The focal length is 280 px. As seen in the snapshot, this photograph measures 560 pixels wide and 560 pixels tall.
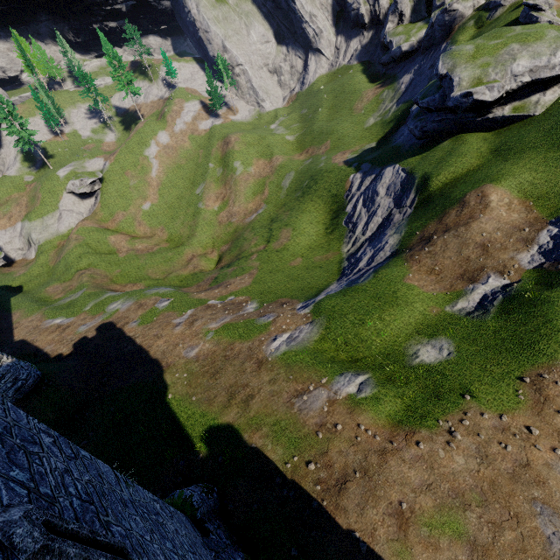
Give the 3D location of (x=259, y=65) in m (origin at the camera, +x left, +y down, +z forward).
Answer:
(5.05, -52.74, 68.75)

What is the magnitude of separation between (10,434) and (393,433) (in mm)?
14487

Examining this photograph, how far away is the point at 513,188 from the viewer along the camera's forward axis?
878 inches

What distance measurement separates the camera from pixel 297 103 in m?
67.6

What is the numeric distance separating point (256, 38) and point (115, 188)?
49.6 metres

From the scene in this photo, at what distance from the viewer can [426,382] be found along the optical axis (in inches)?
619

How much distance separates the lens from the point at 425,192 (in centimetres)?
2850

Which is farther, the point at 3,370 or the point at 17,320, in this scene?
the point at 17,320

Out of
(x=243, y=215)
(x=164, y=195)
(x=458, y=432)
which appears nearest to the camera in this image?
(x=458, y=432)

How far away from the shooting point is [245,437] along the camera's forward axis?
16.1m

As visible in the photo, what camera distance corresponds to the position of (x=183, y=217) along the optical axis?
2179 inches

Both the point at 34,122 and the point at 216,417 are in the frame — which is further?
the point at 34,122

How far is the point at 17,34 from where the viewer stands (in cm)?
6281

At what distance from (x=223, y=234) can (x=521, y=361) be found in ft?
148

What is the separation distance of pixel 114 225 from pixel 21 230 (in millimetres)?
18018

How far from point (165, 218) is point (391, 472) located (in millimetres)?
55754

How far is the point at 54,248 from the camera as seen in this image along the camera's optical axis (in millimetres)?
52219

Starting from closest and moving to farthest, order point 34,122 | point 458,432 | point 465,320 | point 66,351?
point 458,432 < point 465,320 < point 66,351 < point 34,122

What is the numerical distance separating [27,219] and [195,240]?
3451 cm

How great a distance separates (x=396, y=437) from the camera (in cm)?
1359

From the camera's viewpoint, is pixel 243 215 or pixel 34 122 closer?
pixel 243 215

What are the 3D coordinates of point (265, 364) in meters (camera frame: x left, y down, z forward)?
(1.05, 6.16, 20.42)

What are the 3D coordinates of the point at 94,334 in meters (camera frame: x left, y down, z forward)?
(19.74, 5.80, 29.72)
